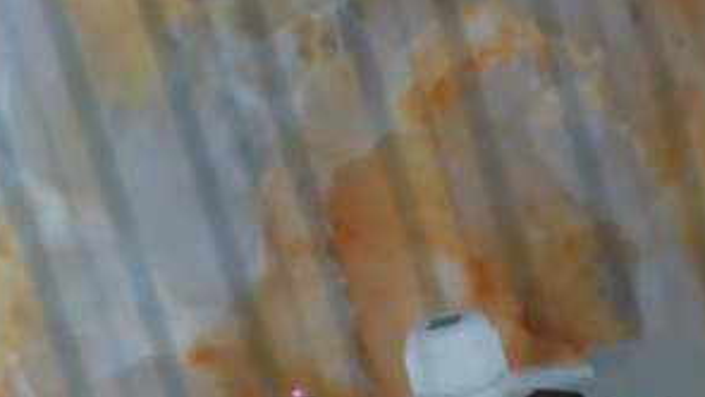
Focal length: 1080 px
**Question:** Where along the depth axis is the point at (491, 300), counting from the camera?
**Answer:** Looks like 0.467 m.

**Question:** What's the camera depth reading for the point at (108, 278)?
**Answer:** The camera is 0.479 m from the point at (108, 278).

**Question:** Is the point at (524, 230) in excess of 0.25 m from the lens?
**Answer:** yes

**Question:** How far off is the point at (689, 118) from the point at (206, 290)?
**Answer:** Looks like 0.220 m.

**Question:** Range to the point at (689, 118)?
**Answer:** Around 0.447 m.

